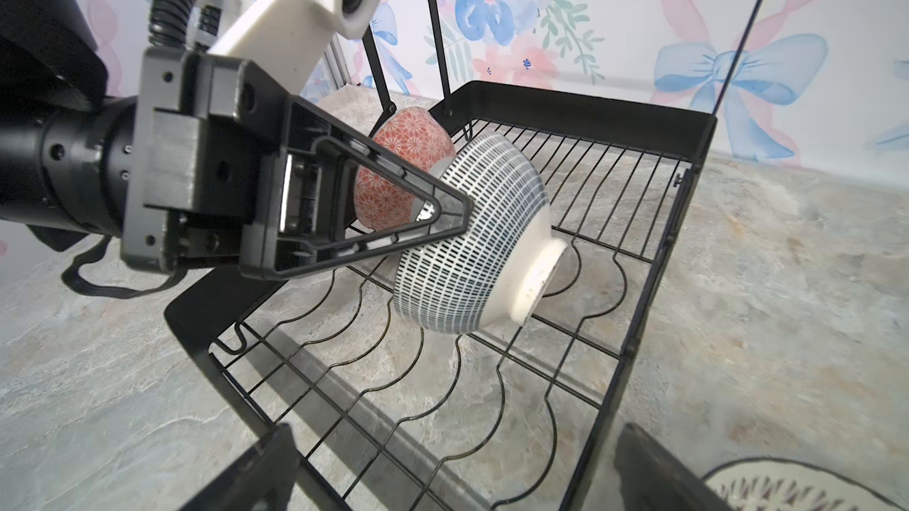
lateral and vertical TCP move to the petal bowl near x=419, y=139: left 1.4 inches, up 1.6 inches
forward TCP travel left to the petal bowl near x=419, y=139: 9.0 inches
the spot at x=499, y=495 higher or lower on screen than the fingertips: lower
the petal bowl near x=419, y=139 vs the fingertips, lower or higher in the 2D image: higher
